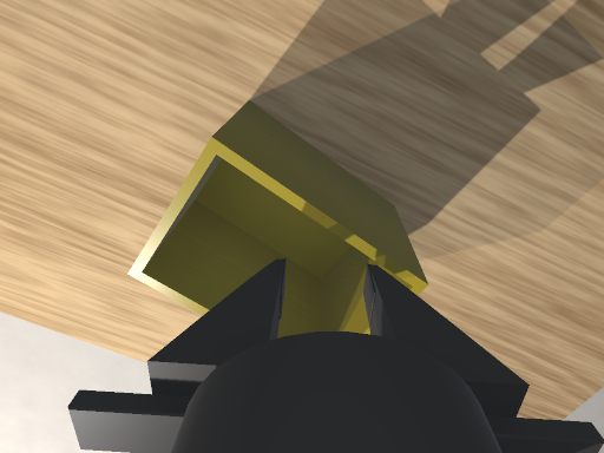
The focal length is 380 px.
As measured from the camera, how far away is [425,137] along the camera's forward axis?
0.766 ft

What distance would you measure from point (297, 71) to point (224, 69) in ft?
0.138

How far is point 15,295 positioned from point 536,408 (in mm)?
445

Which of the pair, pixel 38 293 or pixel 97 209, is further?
pixel 38 293

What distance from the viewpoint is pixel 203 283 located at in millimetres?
199

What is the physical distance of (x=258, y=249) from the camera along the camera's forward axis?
0.845 ft

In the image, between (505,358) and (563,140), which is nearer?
(563,140)

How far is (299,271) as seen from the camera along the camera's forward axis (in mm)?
268

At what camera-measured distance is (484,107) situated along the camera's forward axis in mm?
224

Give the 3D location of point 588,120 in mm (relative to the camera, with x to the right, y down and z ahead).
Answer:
(168, -62, 225)

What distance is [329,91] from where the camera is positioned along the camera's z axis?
22.4 cm

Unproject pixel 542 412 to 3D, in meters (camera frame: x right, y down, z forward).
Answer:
(0.212, 0.164, 0.338)

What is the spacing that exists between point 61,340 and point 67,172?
0.157 meters

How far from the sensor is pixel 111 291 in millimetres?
297

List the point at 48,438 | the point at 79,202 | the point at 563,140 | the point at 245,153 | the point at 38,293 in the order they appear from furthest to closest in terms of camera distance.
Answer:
the point at 48,438 → the point at 38,293 → the point at 79,202 → the point at 563,140 → the point at 245,153

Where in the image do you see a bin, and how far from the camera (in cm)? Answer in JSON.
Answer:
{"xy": [271, 229], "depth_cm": 26.3}

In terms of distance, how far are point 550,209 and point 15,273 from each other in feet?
1.267

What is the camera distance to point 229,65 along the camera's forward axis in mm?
219
